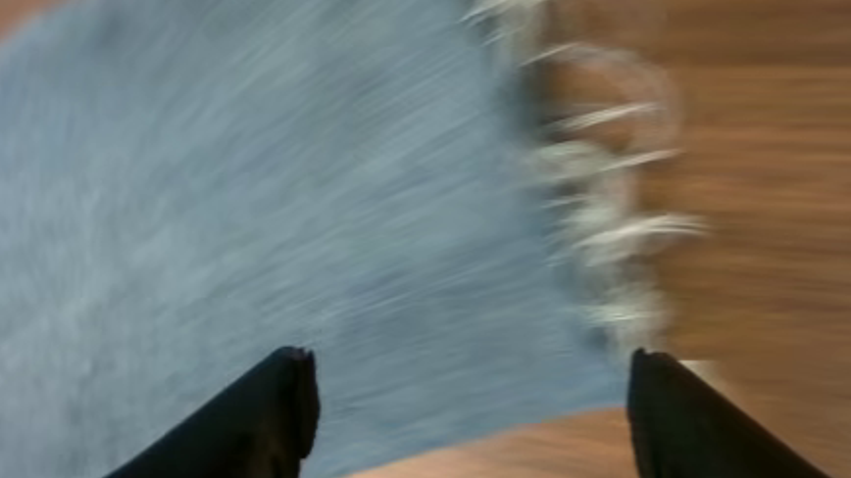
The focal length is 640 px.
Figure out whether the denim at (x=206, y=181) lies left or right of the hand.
Left

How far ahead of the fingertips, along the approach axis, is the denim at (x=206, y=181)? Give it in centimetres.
9.6 centimetres

